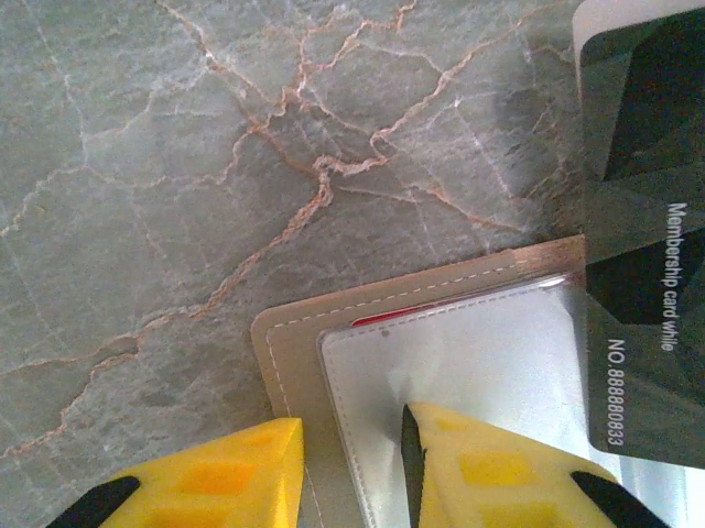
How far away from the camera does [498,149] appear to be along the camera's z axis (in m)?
0.089

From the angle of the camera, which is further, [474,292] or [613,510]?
[474,292]

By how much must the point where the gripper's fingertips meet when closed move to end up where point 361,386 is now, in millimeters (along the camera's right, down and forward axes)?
(2, -8, 2)

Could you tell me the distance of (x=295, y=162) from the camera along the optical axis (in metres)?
0.086

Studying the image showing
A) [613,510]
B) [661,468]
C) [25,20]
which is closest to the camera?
[613,510]

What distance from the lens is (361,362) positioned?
0.312ft

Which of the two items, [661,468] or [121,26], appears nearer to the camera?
[121,26]

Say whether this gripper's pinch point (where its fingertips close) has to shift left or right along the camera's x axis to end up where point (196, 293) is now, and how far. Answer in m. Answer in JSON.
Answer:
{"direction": "left", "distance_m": 0.033}

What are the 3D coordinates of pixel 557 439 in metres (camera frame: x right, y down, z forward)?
(0.048, 0.040, 0.098)

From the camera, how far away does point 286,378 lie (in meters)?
0.097

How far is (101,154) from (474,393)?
0.300ft

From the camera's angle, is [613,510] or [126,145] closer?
[613,510]

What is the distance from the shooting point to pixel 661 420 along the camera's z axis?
8.5cm

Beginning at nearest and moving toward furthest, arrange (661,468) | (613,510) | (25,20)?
(613,510)
(25,20)
(661,468)

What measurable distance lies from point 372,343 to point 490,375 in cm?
2.7

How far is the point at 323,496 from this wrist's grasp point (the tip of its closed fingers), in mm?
26

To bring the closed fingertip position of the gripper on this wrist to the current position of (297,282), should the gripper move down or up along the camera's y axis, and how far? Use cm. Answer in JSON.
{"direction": "up", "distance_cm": 3.1}

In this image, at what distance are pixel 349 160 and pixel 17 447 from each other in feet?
0.320

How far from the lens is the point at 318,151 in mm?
86

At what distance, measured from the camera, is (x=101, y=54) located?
7.9 centimetres

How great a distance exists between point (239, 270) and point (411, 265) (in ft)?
0.120

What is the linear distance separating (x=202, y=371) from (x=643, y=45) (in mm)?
103

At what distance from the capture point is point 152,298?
91mm

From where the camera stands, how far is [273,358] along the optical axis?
0.096 m

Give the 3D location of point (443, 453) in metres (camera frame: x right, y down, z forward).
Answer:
(0.015, 0.030, 0.069)

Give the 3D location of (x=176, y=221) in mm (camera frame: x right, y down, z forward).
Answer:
(-34, -9, 87)

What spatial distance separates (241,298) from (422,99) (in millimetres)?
55
